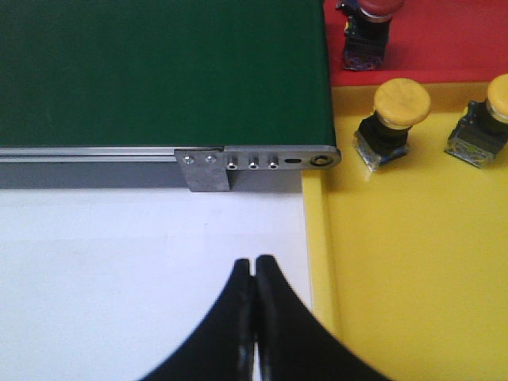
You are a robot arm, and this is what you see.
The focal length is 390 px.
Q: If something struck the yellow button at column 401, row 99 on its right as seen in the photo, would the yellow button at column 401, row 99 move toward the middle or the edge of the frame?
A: The middle.
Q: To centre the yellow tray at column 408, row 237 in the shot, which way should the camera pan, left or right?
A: Right.
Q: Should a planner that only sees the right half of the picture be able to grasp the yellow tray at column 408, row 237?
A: Yes.
